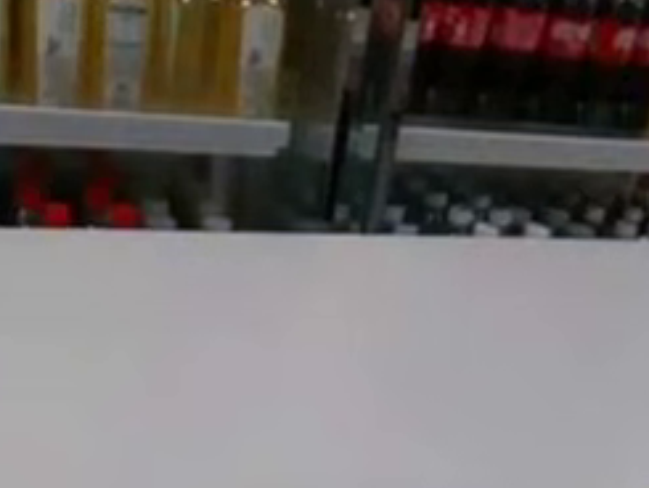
**Tell me if the spot at (136, 43) is beyond 80 in from the camera.**
no

**Measure the straight-line distance from the spot at (356, 118) to the spot at (441, 131). Give it in inches.**
7 in

**closer one? the spot at (615, 330) / the spot at (356, 118)**
the spot at (615, 330)

**Estimate how far from the lens the spot at (441, 131) is. Give it in inches.**
42 in

**What depth does the camera see the spot at (340, 409) at (inches)?**
12 in

**Say whether the spot at (549, 27) is located less than 30 in from the camera that shot this.**
no

**Is the spot at (22, 210) less than 23 in away from where the picture was taken?**
no

**How far apart, point to point, are the spot at (615, 330) and the spot at (340, 409) (inches)?**
7 in

